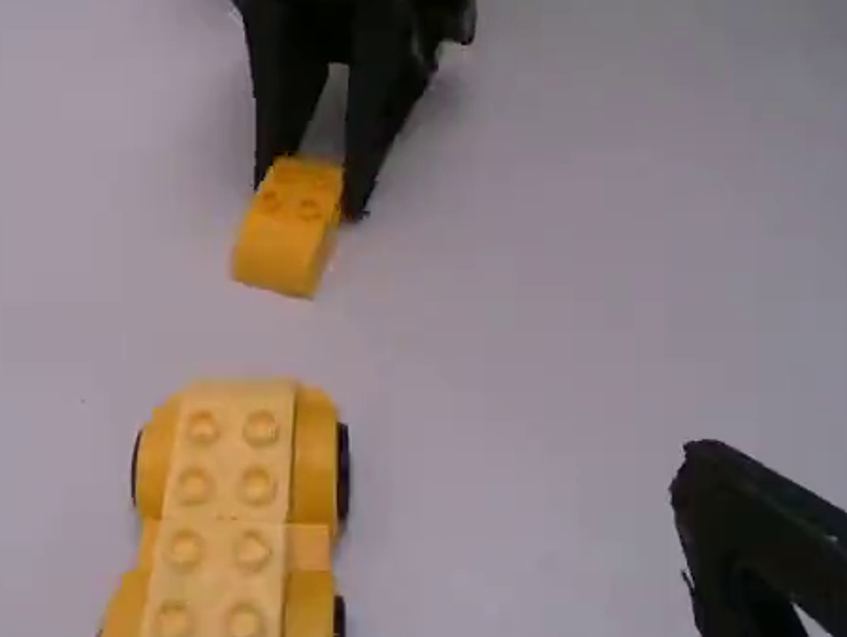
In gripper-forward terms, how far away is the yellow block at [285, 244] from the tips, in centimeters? 16.9 centimeters
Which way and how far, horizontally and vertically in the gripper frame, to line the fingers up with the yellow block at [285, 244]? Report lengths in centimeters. Left: 1.3 centimeters, then down: 5.5 centimeters
